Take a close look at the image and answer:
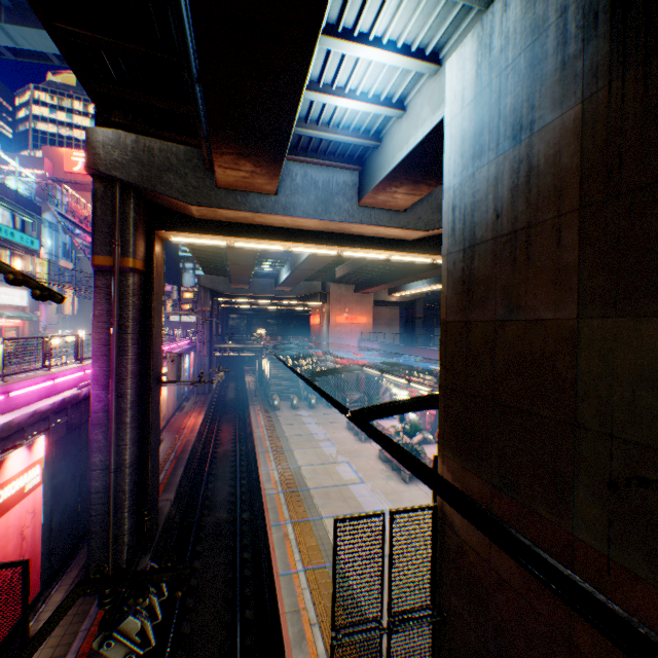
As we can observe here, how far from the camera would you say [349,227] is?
45.2 feet

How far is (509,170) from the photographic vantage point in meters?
5.78

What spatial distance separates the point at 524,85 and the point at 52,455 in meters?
15.9

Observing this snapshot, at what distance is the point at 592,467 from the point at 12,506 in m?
11.9

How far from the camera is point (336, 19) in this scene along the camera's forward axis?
280 inches

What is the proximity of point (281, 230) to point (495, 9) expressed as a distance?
9492mm

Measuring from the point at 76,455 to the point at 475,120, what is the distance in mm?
16531

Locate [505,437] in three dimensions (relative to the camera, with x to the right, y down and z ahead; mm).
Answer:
(3080, 1894, 5746)

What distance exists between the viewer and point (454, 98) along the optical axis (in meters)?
7.30

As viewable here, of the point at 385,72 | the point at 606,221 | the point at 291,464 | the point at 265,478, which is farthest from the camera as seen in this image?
the point at 291,464

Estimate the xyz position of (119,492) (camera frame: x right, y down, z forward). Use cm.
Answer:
(-745, 584, 1172)

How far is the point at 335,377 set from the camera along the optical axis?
46.2 m

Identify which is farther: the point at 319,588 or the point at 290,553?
the point at 290,553

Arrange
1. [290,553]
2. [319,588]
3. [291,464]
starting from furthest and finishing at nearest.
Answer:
[291,464] > [290,553] > [319,588]

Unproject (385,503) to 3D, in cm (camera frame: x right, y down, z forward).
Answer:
(284, 882, 1666)

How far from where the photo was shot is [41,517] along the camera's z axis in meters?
9.13

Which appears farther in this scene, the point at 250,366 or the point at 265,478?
the point at 250,366

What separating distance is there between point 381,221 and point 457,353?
824 centimetres

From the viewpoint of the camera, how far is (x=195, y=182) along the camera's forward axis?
1171 centimetres

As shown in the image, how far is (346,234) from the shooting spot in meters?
14.7

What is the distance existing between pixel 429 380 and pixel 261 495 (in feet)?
47.6

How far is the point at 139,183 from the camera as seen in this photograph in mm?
11234

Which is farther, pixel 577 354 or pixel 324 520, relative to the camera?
pixel 324 520
